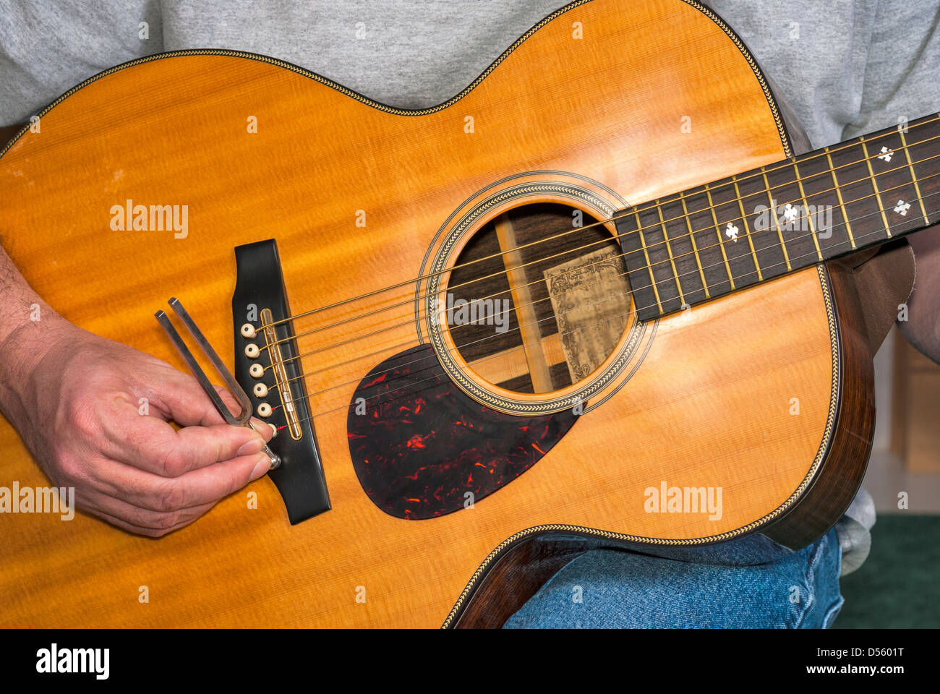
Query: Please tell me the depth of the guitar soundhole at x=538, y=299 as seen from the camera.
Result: 51.6 centimetres
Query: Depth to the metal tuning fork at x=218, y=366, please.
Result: 48.7 centimetres
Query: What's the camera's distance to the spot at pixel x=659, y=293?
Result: 46.4 centimetres
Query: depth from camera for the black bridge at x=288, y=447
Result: 48.4 centimetres
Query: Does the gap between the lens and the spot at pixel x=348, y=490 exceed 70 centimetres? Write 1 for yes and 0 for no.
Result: 0
